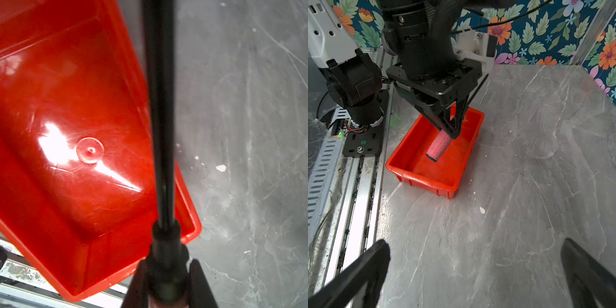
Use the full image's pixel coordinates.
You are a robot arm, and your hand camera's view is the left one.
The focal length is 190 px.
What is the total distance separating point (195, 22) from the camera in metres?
0.177

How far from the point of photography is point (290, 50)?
0.197m

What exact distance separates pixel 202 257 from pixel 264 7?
0.289 meters

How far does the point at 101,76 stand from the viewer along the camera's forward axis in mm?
174

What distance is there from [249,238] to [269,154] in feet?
0.410

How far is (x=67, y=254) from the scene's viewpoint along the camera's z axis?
19.3 cm

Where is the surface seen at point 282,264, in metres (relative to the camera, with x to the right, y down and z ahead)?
(0.222, 0.180, 0.307)

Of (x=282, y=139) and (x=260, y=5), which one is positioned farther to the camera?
(x=282, y=139)

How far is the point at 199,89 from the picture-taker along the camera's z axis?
19.6cm

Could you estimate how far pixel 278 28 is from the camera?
18.8 centimetres

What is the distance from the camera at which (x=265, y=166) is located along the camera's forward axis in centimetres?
23.8

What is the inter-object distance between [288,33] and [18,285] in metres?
0.385

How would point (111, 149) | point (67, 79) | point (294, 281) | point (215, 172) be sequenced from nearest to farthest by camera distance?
1. point (67, 79)
2. point (111, 149)
3. point (215, 172)
4. point (294, 281)

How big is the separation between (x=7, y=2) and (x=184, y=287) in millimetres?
160

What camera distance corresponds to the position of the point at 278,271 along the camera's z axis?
31.0cm

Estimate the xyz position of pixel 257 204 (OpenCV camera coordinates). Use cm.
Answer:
(14.6, 6.6, 25.6)

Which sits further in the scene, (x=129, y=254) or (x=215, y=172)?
(x=215, y=172)
